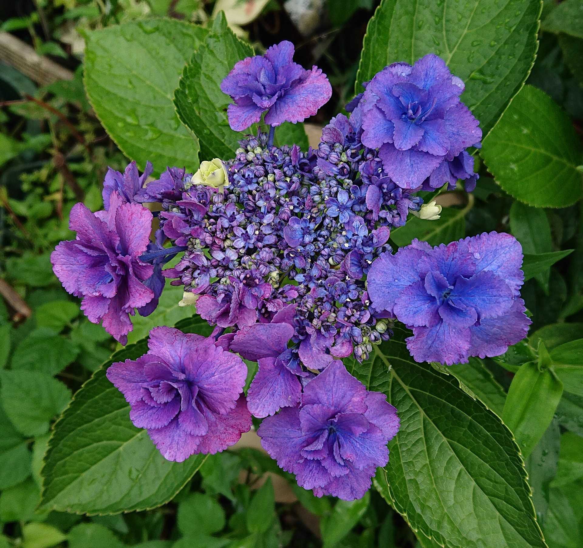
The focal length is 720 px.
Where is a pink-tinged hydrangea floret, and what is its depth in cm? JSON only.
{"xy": [454, 296], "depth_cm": 18.9}
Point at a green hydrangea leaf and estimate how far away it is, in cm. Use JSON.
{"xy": [143, 88], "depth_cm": 29.4}
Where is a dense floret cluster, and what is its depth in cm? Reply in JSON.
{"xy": [296, 269], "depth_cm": 21.9}
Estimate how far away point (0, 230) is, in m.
0.42
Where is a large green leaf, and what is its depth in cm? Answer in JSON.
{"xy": [109, 451], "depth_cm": 25.9}
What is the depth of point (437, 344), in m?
0.19
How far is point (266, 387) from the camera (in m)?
0.20
